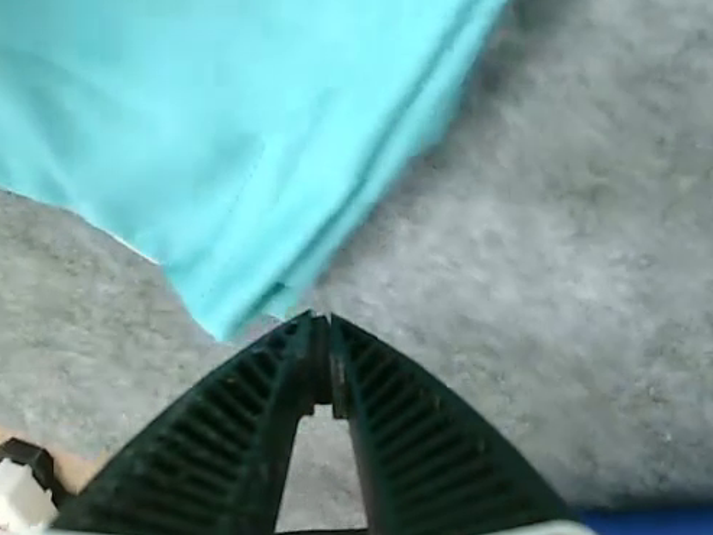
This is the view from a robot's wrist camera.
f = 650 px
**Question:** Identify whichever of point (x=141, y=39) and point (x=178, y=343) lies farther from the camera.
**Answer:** Point (x=178, y=343).

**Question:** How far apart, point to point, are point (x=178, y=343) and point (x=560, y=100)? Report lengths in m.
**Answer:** ~0.123 m.

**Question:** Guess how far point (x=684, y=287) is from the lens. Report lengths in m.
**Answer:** ~0.152 m.

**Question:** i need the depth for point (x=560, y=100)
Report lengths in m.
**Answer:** ~0.131 m.

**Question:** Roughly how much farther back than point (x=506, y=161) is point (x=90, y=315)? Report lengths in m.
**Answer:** ~0.050 m.

